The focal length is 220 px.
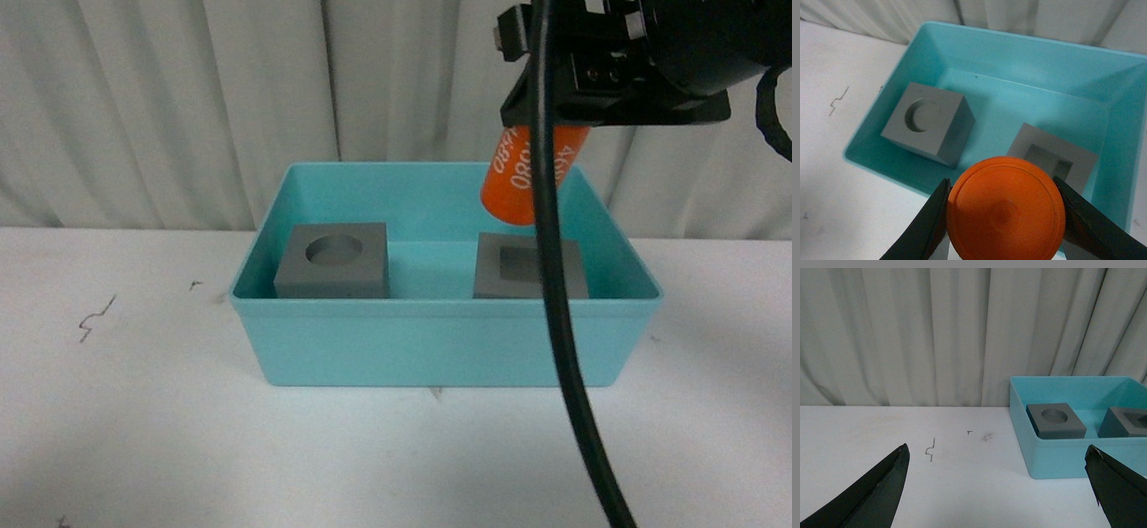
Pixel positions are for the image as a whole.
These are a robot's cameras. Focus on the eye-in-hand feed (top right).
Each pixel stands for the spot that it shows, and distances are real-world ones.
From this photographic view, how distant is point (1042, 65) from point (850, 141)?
0.28 meters

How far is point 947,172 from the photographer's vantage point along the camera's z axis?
0.34m

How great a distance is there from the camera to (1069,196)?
80mm

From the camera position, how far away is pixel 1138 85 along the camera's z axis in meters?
0.26

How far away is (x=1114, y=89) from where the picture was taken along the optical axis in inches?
11.92

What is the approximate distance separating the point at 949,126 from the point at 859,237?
222 mm

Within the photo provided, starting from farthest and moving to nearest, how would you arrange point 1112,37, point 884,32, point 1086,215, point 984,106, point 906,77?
point 884,32 > point 984,106 > point 906,77 > point 1112,37 > point 1086,215

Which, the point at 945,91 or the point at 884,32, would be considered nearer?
the point at 945,91

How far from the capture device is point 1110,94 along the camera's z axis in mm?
315

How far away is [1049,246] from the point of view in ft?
0.25

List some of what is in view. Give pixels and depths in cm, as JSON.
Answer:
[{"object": "box", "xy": [858, 150], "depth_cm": 28.5}]

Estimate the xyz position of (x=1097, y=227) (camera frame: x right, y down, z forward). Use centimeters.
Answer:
(3.8, 3.0, 6.7)

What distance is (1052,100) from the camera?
14.07 inches

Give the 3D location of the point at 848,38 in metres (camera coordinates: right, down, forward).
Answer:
(-0.295, -0.216, 0.515)

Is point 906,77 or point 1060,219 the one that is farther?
point 906,77

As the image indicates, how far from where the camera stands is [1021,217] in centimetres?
8.2

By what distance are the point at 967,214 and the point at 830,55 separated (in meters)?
0.57

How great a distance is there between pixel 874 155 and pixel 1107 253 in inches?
12.19
